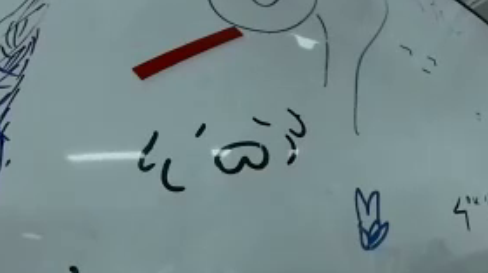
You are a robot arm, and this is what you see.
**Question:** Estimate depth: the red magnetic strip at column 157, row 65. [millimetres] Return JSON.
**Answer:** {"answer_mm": 138}

